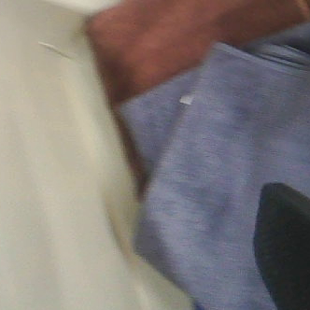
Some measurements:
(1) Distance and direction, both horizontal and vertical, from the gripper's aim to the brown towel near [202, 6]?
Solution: Move 8.3 cm right and 1.8 cm up.
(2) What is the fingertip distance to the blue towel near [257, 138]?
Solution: Around 19.2 cm, I'd say.
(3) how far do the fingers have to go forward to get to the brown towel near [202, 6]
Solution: Approximately 22.9 cm.
